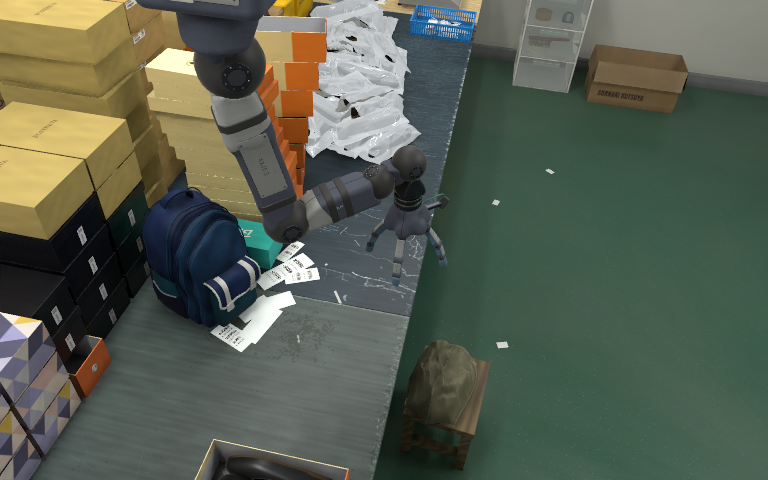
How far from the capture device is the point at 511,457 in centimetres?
215.5

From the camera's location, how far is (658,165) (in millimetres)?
3605

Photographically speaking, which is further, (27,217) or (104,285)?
(104,285)

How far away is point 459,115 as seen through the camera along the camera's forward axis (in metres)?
3.925

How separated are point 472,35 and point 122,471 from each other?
2.522 meters

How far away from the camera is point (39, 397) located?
48.25 inches

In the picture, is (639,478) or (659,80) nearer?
(639,478)

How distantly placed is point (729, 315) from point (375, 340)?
77.49 inches

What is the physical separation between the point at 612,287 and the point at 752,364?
2.079 ft

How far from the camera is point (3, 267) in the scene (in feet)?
4.303

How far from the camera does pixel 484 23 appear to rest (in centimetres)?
442.0

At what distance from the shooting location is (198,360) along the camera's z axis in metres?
1.484

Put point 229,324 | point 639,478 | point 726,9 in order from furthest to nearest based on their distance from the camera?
1. point 726,9
2. point 639,478
3. point 229,324

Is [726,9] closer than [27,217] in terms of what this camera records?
No

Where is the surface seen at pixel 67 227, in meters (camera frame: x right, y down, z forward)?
(-0.678, -0.027, 1.291)

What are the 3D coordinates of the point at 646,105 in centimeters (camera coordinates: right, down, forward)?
(177.5, -91.0, 407.4)

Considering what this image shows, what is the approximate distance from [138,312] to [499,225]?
1987mm

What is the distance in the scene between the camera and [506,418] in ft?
7.455

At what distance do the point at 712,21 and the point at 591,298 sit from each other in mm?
2555

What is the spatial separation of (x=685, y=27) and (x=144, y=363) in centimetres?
417.9

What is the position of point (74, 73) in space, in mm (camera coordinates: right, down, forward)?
(-766, -412, 1490)

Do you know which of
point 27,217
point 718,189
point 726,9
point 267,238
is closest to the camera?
point 27,217

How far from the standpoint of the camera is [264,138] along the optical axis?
3.238 feet
